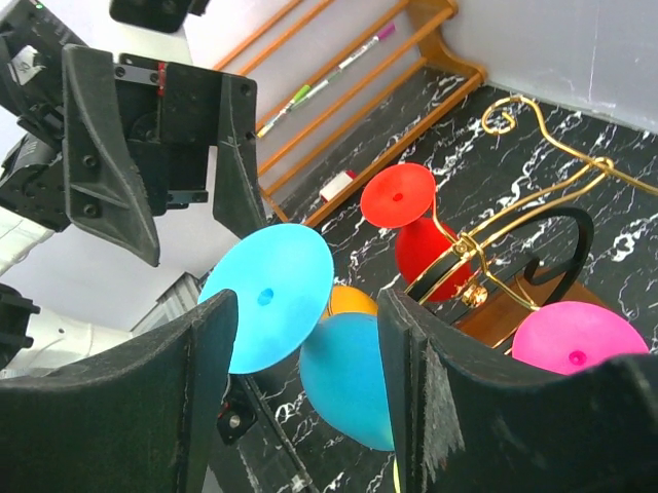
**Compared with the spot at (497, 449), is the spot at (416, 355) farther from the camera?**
Yes

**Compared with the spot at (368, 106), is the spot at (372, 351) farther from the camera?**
No

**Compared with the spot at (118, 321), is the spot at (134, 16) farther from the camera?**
No

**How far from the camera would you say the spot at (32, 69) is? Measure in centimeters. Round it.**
27

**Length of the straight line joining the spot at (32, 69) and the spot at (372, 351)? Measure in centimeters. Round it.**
29

